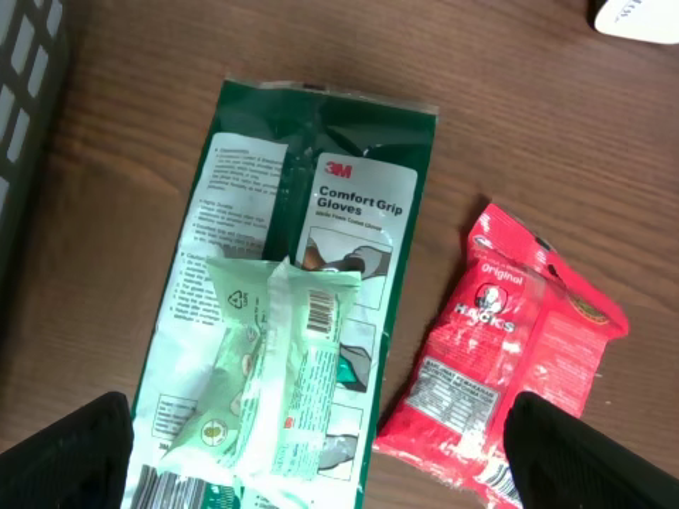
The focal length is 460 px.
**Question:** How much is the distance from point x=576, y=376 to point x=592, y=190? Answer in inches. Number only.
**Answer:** 5.7

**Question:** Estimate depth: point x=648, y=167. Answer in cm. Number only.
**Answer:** 34.9

